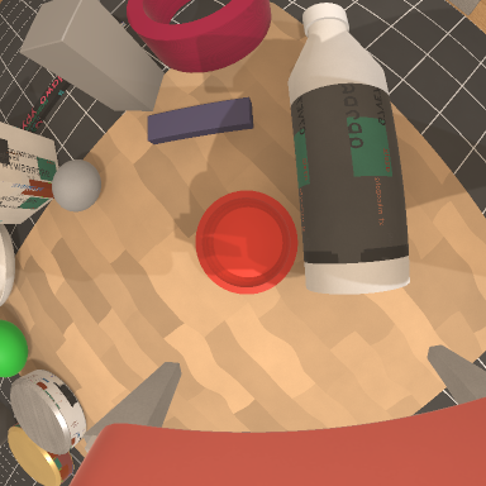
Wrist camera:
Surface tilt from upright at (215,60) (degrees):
0
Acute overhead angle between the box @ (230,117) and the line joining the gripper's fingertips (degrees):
2
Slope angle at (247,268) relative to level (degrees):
0
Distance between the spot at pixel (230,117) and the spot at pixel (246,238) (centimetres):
8
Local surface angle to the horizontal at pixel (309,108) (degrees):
43
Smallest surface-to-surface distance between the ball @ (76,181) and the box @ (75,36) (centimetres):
5
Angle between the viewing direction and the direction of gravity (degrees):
11
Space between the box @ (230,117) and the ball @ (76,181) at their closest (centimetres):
5
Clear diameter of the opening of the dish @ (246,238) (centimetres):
6
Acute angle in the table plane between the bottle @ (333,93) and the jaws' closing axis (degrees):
88
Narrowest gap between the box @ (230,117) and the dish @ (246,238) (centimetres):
4
